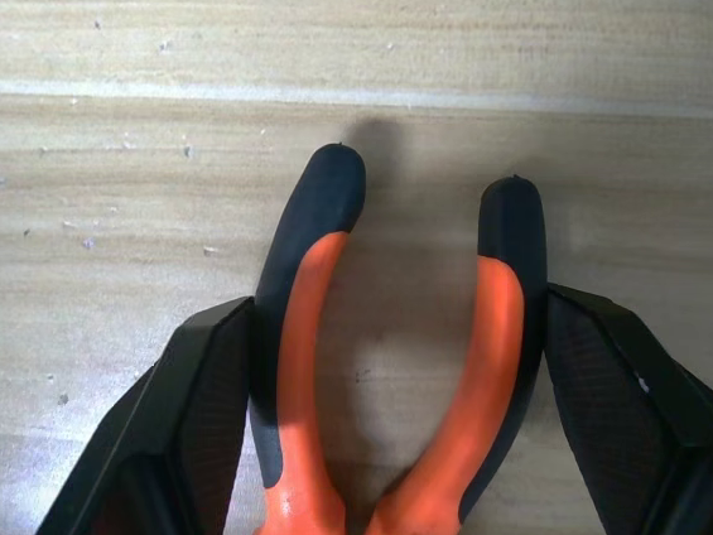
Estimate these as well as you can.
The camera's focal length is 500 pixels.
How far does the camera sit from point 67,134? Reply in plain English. The picture puts point 67,134 at a depth of 11.2cm.
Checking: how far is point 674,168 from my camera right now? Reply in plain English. The camera sees point 674,168 at a depth of 10.9cm.
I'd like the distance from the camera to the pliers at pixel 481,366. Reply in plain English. The depth at the pliers at pixel 481,366 is 9.4cm.
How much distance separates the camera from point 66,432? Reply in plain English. The camera is separated from point 66,432 by 11.1cm.
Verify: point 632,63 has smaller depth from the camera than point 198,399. No.
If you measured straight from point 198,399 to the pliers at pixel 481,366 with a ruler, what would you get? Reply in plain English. distance from point 198,399 to the pliers at pixel 481,366 is roughly 5.2cm
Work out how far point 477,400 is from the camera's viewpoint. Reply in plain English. Point 477,400 appears at a camera distance of 9.3cm.
